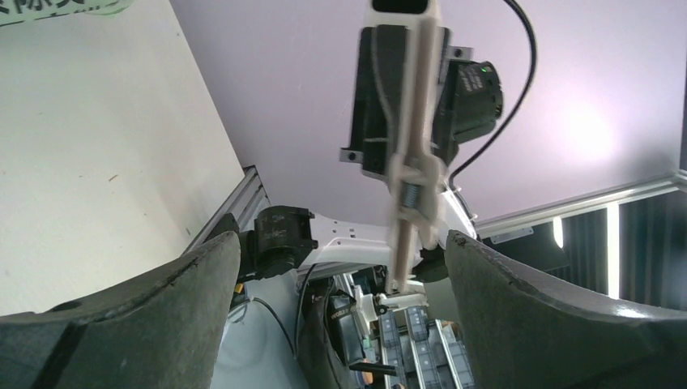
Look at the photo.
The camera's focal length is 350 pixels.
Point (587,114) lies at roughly 72.4 centimeters from the camera.
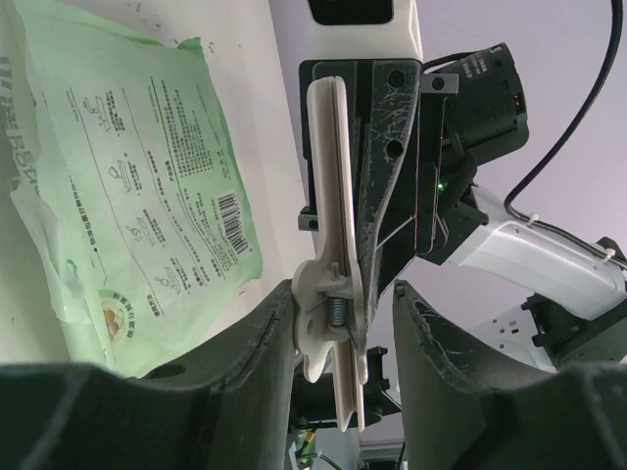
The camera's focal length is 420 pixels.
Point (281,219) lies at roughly 67.8 centimeters from the camera.
